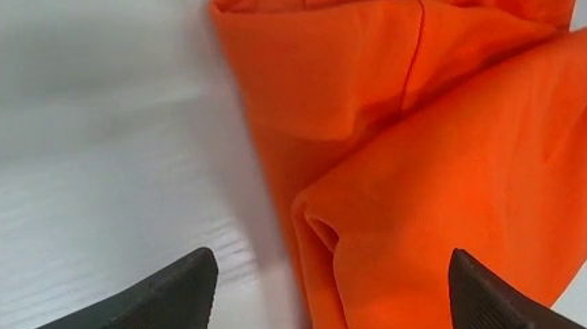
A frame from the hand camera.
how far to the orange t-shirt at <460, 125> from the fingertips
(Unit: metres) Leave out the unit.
0.091

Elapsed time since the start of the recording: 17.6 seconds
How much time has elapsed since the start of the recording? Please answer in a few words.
17.6 seconds

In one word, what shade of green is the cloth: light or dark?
Orange

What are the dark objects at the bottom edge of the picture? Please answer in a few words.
The gripper's fingers

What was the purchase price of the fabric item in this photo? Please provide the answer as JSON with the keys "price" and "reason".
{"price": null, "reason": "The price cannot be determined from the photo."}

